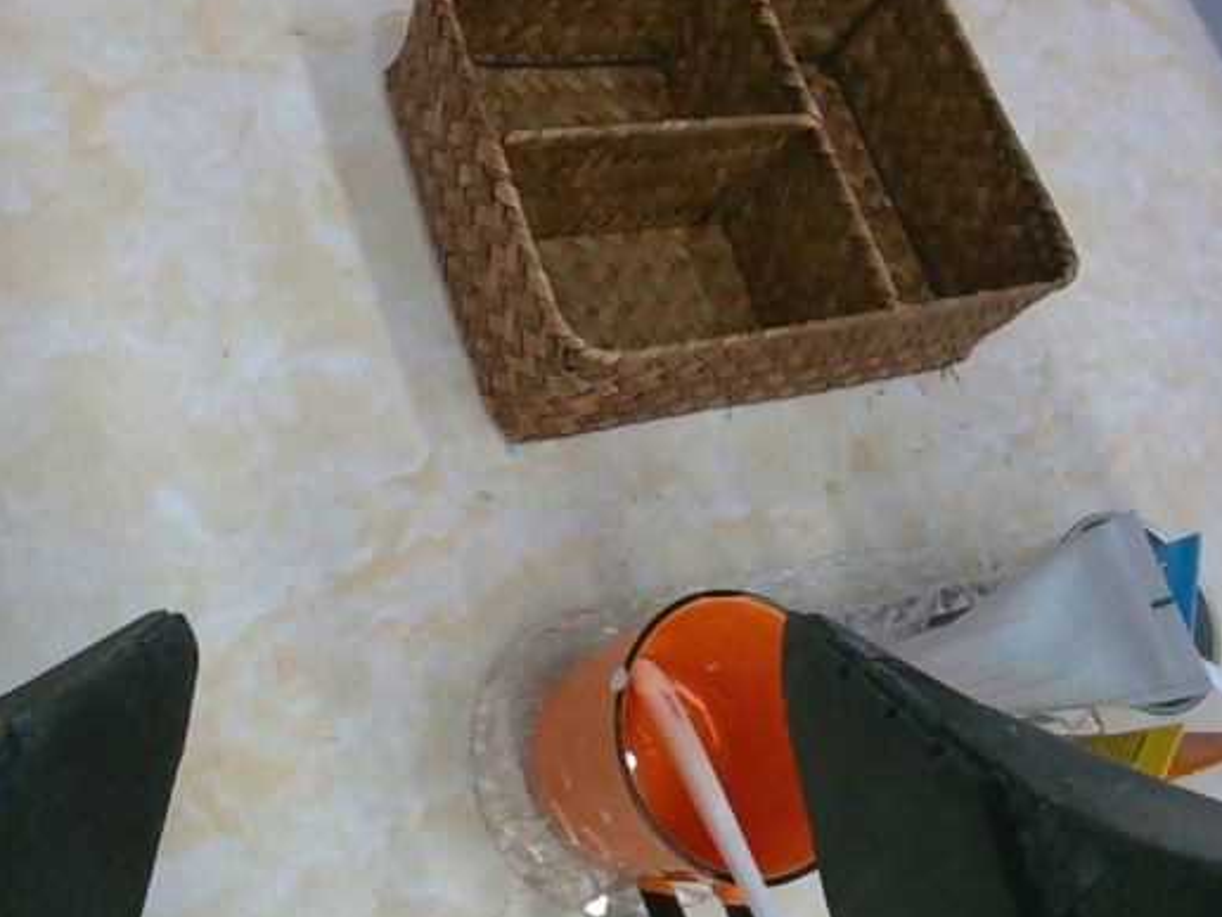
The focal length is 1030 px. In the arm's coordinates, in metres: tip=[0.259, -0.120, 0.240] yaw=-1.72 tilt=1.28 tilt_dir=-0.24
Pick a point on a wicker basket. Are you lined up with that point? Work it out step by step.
Wicker basket: at (742, 214)
Where the gripper would land if it went straight down: (303, 814)
Error right in the picture: about 0.182 m
Error up in the picture: about 0.273 m
Picture right, in the arm's axes = (cos(yaw), sin(yaw)) = (cos(-1.72), sin(-1.72)) = (-0.149, -0.989)
Picture up, in the arm's axes = (-sin(yaw), cos(yaw)) = (0.989, -0.149)
Move = error right * picture right + error up * picture up = 0.182 * (-0.149, -0.989) + 0.273 * (0.989, -0.149) = (0.243, -0.221) m
New position = tip + move = (0.259, -0.120) + (0.243, -0.221) = (0.502, -0.341) m
Distance to move = sqrt(0.243^2 + (-0.221)^2) = 0.328 m
Lined up (within 0.02 m)? 0.328 >= 0.02, so no
